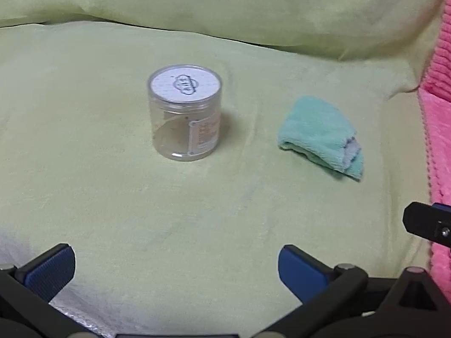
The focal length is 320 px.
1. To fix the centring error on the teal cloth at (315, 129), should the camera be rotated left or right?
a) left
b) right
b) right
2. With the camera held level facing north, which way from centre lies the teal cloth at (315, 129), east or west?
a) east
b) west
a) east
